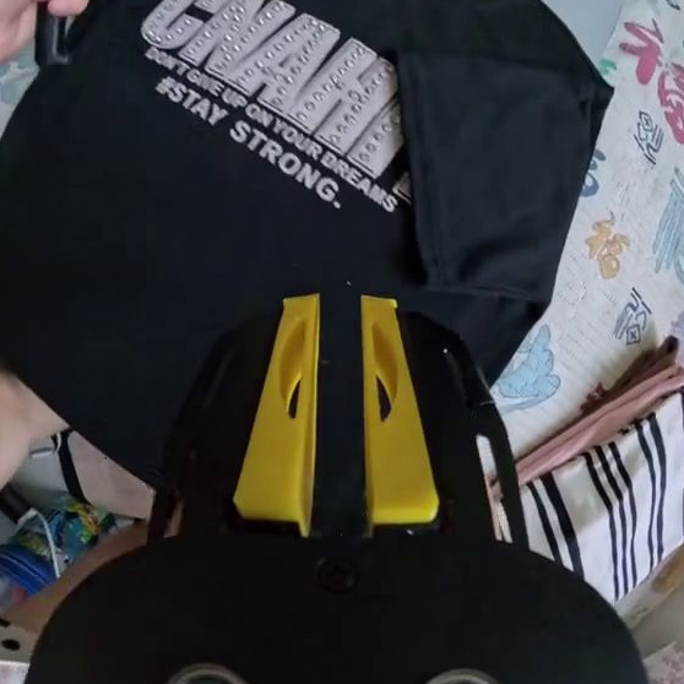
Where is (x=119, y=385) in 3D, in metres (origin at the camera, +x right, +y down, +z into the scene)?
(-0.196, 0.042, 0.267)

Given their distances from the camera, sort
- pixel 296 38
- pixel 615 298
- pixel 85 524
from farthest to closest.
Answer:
pixel 85 524 → pixel 615 298 → pixel 296 38

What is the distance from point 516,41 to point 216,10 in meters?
0.28

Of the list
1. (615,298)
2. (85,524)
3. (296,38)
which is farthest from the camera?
(85,524)

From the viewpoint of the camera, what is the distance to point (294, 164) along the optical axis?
9.50 inches

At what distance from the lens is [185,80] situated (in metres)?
0.22

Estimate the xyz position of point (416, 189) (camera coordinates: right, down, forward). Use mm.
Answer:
(59, -118, 250)

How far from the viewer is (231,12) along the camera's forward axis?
0.20 m

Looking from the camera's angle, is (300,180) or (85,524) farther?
(85,524)

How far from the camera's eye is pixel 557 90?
240mm

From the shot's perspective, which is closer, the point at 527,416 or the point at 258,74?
the point at 258,74

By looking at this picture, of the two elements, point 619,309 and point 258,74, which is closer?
point 258,74

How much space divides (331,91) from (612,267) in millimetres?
327

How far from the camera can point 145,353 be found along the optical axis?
10.37 inches

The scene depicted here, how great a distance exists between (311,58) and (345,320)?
0.22 metres

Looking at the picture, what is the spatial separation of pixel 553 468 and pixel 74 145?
55.5 cm

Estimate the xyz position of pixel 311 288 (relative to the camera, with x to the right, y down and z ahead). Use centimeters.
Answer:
(-2.3, -4.1, 26.3)

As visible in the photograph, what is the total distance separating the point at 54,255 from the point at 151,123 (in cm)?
14.5

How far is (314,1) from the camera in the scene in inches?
8.18

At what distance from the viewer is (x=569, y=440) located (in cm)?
31.0

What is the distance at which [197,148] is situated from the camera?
232 mm

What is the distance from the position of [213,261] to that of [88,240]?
0.389ft

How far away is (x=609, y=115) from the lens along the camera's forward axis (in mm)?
261
